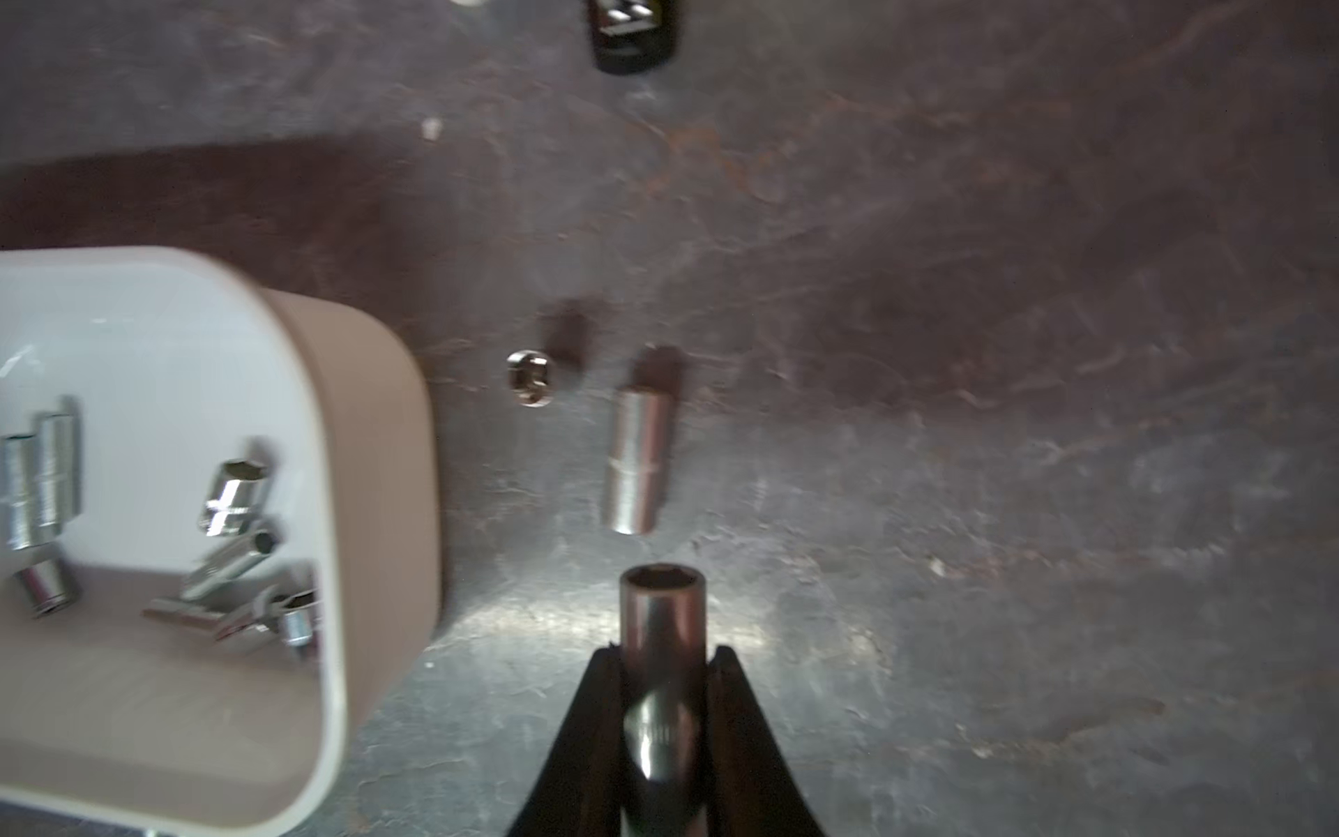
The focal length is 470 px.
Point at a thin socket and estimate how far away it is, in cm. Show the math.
Pixel: (634, 480)
Endpoints: (627, 533), (645, 387)
Apparent size = √((645 − 627)² + (533 − 387)²) = 147 px
True size ≈ 4.7 cm
Distance = focal length × true size / apparent size = 470 × 4.7 / 147 = 15.0 cm
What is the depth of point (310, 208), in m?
0.187
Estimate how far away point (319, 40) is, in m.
0.181
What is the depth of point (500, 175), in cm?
17.3
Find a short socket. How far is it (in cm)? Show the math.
Pixel: (234, 501)
Endpoints: (223, 535), (248, 460)
Apparent size = √((248 − 223)² + (535 − 460)²) = 79 px
True size ≈ 3.1 cm
Distance = focal length × true size / apparent size = 470 × 3.1 / 79 = 18.4 cm
